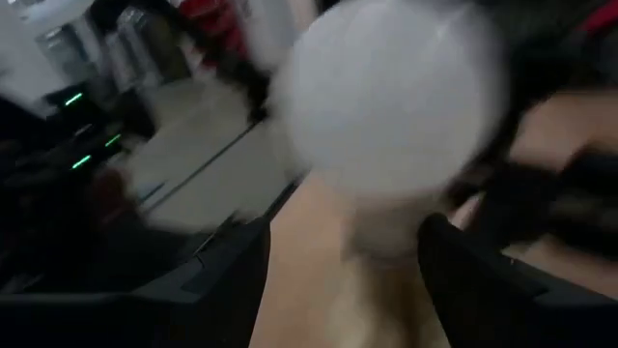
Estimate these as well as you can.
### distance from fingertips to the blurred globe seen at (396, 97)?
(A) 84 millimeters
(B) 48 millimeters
(B)

